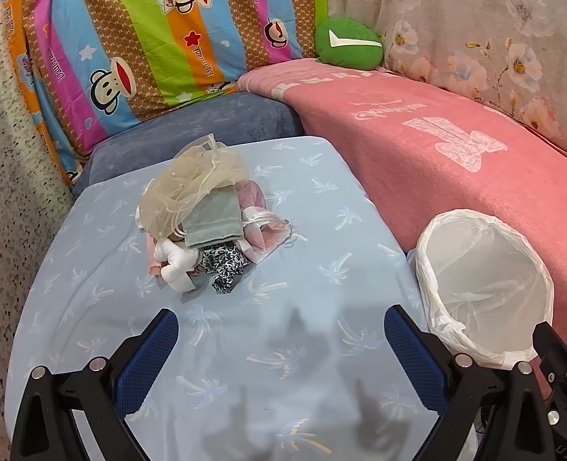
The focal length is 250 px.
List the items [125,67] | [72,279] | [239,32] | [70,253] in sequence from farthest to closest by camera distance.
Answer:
[239,32]
[125,67]
[70,253]
[72,279]

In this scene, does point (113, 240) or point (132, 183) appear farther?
point (132, 183)

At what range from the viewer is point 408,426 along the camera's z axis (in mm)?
160

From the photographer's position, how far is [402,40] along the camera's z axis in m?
0.813

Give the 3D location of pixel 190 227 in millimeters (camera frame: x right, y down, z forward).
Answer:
(-105, -4, 272)

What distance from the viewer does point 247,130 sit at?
0.744 metres

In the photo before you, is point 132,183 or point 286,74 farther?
point 286,74

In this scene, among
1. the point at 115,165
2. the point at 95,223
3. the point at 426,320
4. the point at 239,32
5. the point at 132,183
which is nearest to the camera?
the point at 426,320

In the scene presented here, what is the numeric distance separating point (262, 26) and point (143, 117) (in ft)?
2.094

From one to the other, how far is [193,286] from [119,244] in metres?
0.191

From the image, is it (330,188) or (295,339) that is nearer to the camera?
(295,339)

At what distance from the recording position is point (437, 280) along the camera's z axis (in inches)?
16.46

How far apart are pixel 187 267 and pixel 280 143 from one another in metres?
0.386

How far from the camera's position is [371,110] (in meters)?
0.558

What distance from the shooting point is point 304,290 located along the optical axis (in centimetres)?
28.3

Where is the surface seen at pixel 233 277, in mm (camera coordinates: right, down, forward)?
(-58, 54, 285)

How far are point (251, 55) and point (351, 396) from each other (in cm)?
119.1

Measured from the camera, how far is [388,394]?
188 mm

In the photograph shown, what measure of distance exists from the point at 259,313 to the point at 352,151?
474 mm

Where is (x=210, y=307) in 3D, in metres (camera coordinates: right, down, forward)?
(-0.085, 0.089, 0.274)

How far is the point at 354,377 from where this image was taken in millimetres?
206

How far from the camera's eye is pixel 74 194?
75.4 cm

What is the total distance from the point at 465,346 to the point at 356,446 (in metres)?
0.148
